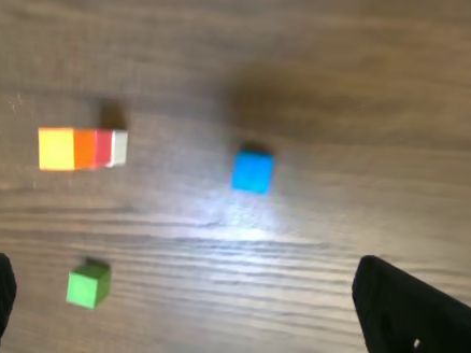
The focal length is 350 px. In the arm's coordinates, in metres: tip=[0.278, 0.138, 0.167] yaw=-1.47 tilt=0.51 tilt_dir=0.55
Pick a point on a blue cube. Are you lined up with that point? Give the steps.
Blue cube: at (253, 171)
Where the gripper would land: (242, 195)
Offset right in the picture ≈ 0.010 m
Offset up in the picture ≈ 0.020 m
Picture right, in the arm's axes = (cos(yaw), sin(yaw)) = (cos(-1.47), sin(-1.47)) = (0.101, -0.995)
Picture up, in the arm's axes = (-sin(yaw), cos(yaw)) = (0.995, 0.101)
Move = offset right × picture right + offset up × picture up = 0.010 × (0.101, -0.995) + 0.020 × (0.995, 0.101) = (0.021, -0.008) m
New position = tip + move = (0.278, 0.138) + (0.021, -0.008) = (0.299, 0.130) m
Length of the move = √(0.021² + (-0.008)²) = 0.022 m
Lined up (within 0.02 m)? 0.022 ≥ 0.02, so no
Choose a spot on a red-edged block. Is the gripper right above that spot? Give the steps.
Red-edged block: at (104, 136)
Where the gripper would land: (242, 195)
Offset right in the picture ≈ -0.098 m
Offset up in the picture ≈ 0.043 m
Picture right, in the arm's axes = (cos(yaw), sin(yaw)) = (cos(-1.47), sin(-1.47)) = (0.101, -0.995)
Picture up, in the arm's axes = (-sin(yaw), cos(yaw)) = (0.995, 0.101)
Move = offset right × picture right + offset up × picture up = -0.098 × (0.101, -0.995) + 0.043 × (0.995, 0.101) = (0.033, 0.102) m
New position = tip + move = (0.278, 0.138) + (0.033, 0.102) = (0.311, 0.240) m
Length of the move = √(0.033² + 0.102²) = 0.107 m
Lined up (within 0.02 m)? 0.107 ≥ 0.02, so no
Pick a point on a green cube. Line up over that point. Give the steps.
Green cube: at (90, 278)
Where the gripper would land: (242, 195)
Offset right in the picture ≈ -0.119 m
Offset up in the picture ≈ -0.072 m
Picture right, in the arm's axes = (cos(yaw), sin(yaw)) = (cos(-1.47), sin(-1.47)) = (0.101, -0.995)
Picture up, in the arm's axes = (-sin(yaw), cos(yaw)) = (0.995, 0.101)
Move = offset right × picture right + offset up × picture up = -0.119 × (0.101, -0.995) + (-0.072) × (0.995, 0.101) = (-0.084, 0.111) m
New position = tip + move = (0.278, 0.138) + (-0.084, 0.111) = (0.194, 0.249) m
Length of the move = √((-0.084)² + 0.111²) = 0.139 m
Lined up already (within 0.02 m)? 0.139 ≥ 0.02, so no
